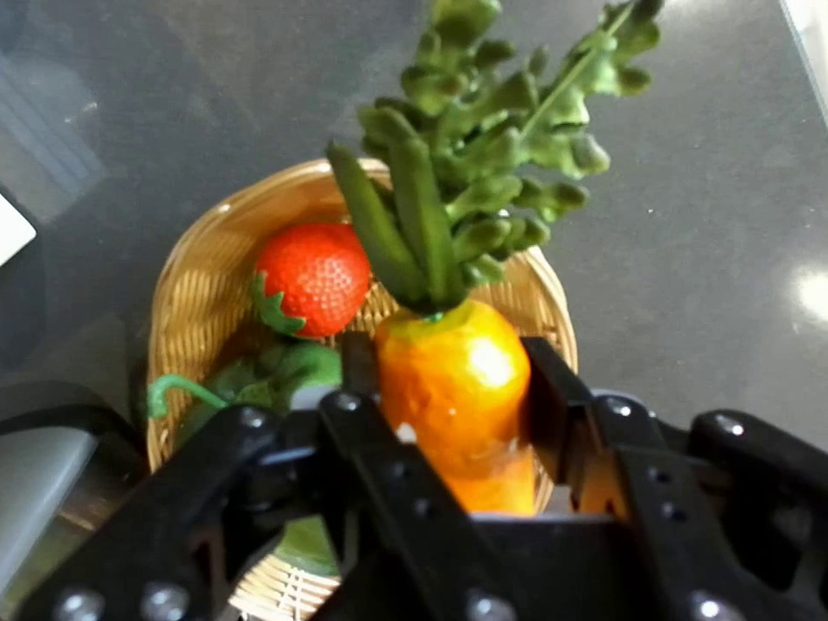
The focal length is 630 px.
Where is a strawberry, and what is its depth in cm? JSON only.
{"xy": [317, 279], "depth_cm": 22.6}
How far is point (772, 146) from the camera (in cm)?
24.2
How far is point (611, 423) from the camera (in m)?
0.121
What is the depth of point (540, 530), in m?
0.094
